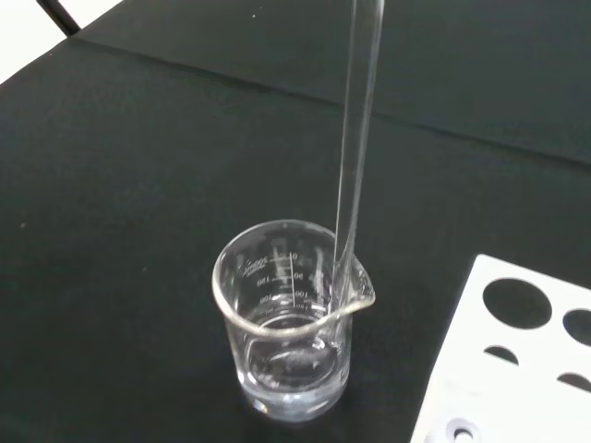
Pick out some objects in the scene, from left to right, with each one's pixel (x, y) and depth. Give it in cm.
- clear glass beaker: [289, 335]; 23.7 cm
- white rack with holes: [512, 365]; 23.8 cm

